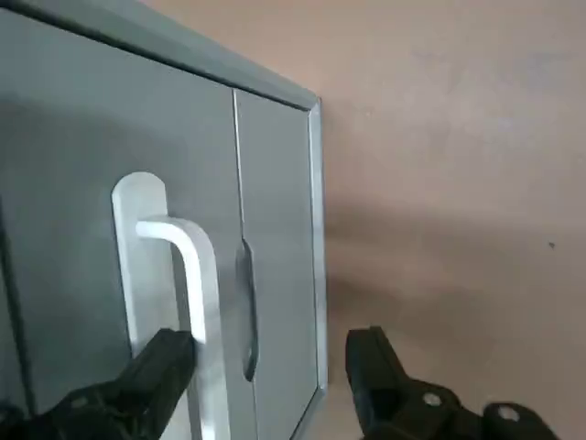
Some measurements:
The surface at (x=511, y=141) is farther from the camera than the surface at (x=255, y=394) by five centimetres.
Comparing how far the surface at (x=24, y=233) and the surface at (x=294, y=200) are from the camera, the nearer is the surface at (x=24, y=233).
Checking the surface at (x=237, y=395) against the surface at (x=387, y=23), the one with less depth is the surface at (x=237, y=395).
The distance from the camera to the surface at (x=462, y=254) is thirty-five centimetres.
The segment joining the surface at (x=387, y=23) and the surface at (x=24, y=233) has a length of thirty-four centimetres.
